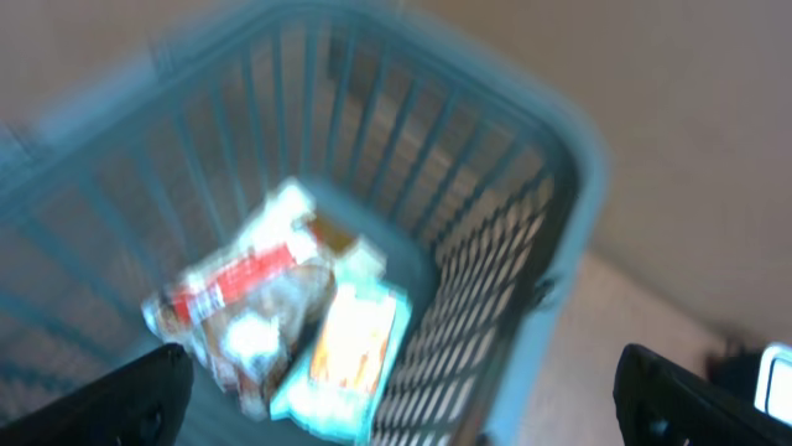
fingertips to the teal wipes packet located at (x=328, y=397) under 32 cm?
yes

